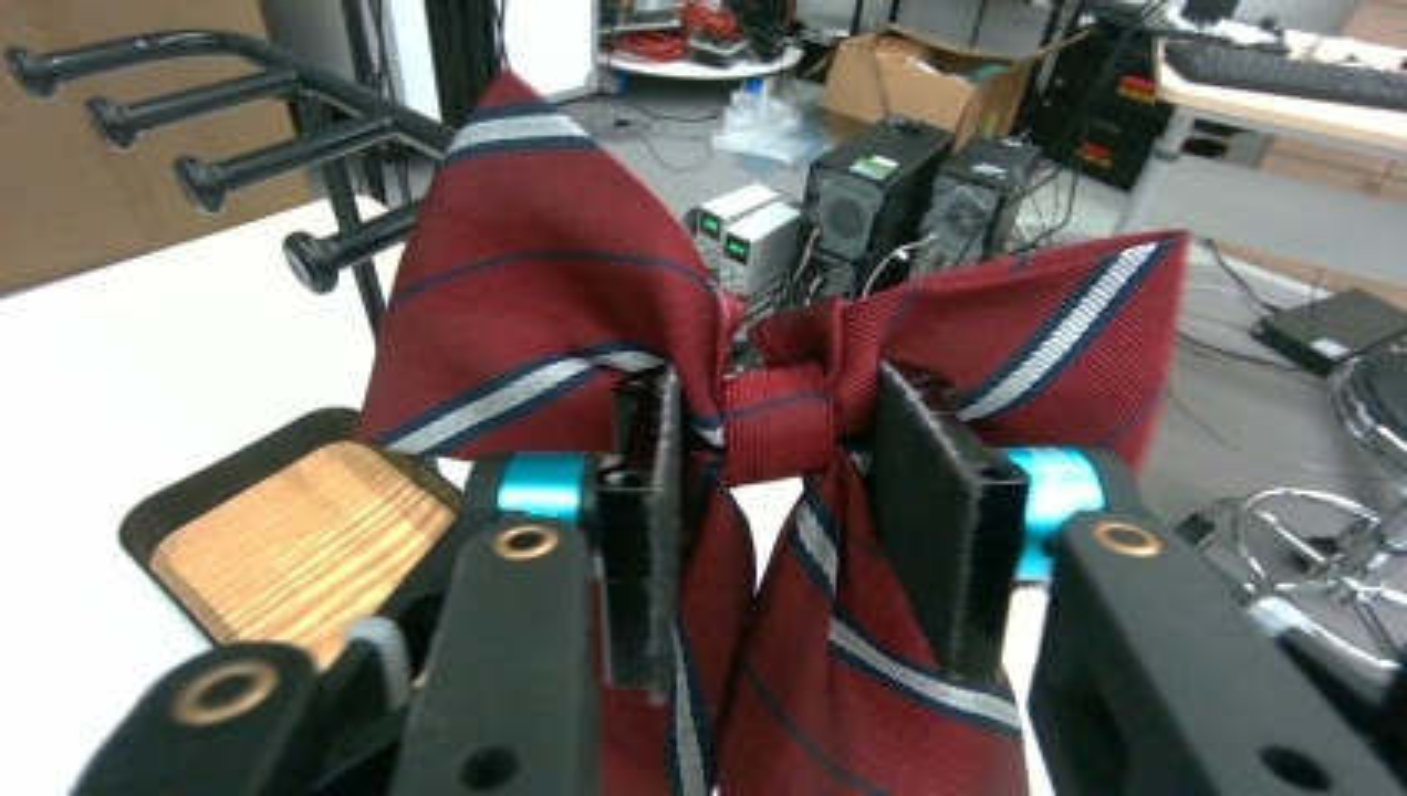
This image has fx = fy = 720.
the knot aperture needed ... 1.4 cm.
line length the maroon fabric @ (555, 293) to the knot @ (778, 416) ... 3.5 cm.
